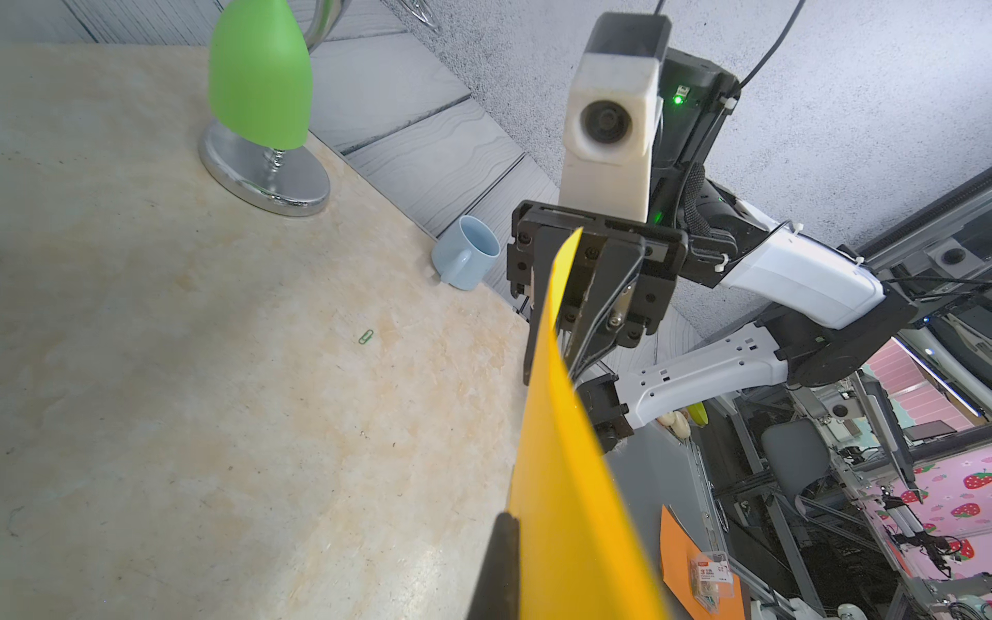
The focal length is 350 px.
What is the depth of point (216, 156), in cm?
41.5
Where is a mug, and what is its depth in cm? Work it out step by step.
Location: (466, 250)
Opposite edges: (443, 281), (485, 224)
Span in pixels = √((485 − 443)² + (281 − 224)²) = 71 px
True span ≈ 12.4 cm
Distance from the camera = focal length × true span / span in pixels = 350 × 12.4 / 71 = 61.1 cm
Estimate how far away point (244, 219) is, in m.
0.42
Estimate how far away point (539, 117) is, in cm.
59.4
